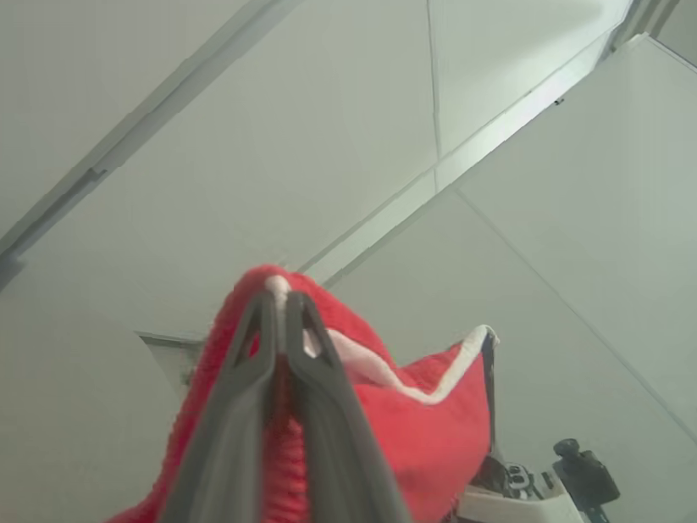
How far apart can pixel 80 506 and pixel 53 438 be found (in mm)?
84

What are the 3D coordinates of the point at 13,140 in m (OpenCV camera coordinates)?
(-0.513, -0.189, 0.573)

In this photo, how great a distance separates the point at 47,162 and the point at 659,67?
5.492 ft

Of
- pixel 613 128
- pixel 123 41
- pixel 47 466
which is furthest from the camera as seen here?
pixel 613 128

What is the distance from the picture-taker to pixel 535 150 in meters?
1.394

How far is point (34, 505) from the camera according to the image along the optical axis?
356 mm

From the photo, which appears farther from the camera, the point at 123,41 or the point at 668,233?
the point at 668,233

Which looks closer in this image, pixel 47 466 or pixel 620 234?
pixel 47 466

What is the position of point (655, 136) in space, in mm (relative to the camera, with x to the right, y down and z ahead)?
(893, -364, 1331)

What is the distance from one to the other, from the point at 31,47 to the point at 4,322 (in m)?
0.379

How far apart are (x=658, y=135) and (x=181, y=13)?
4.466 feet

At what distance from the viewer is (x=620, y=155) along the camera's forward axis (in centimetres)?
133.6

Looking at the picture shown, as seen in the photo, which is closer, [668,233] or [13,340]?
[13,340]

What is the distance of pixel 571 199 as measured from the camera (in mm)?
1334

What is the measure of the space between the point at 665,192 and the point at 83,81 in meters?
1.465

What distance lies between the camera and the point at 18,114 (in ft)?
1.828

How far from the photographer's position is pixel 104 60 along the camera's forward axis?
1.853 feet

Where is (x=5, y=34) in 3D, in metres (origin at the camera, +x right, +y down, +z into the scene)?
(-0.444, -0.300, 0.481)

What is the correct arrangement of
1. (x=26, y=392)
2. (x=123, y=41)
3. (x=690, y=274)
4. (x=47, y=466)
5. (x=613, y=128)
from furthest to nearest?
(x=613, y=128) > (x=690, y=274) > (x=123, y=41) > (x=26, y=392) > (x=47, y=466)

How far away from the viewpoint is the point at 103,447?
1.620 ft

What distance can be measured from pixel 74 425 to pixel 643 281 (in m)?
1.388

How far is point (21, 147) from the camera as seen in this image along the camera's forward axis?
1.915 ft

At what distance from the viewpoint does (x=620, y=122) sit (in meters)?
1.357
